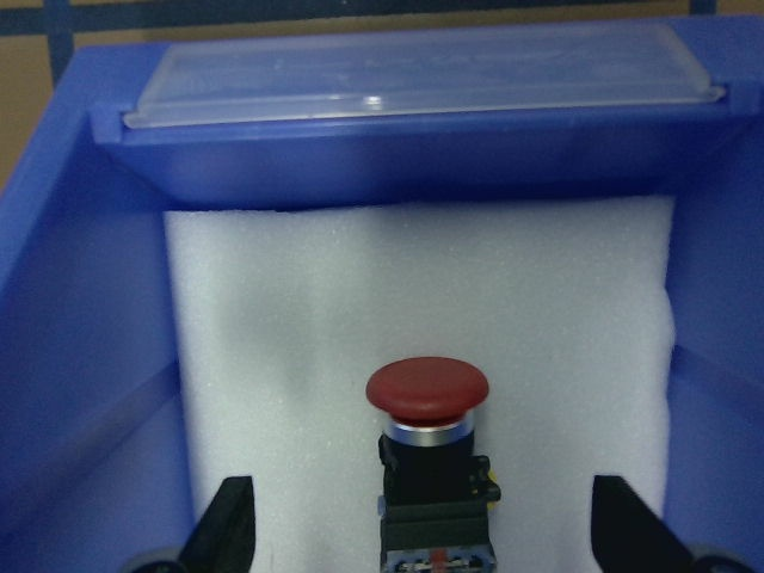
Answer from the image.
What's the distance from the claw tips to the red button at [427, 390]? It measures 2.7 cm.
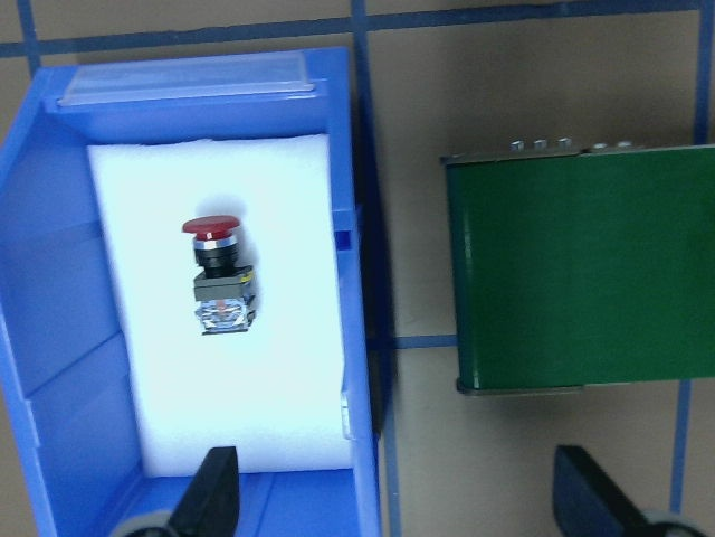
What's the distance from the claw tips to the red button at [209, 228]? It measures 22.8 cm.
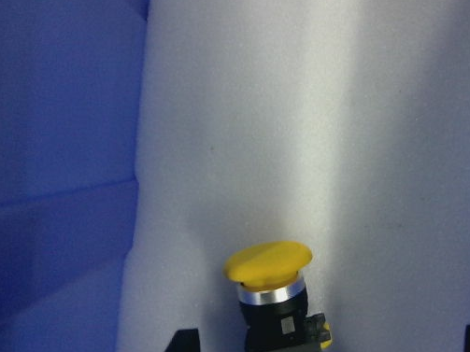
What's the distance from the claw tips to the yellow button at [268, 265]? It measures 3.7 cm.
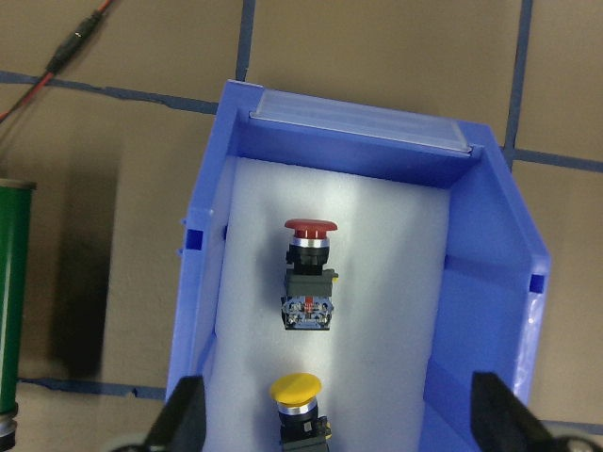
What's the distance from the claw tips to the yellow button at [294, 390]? It measures 16.4 cm.
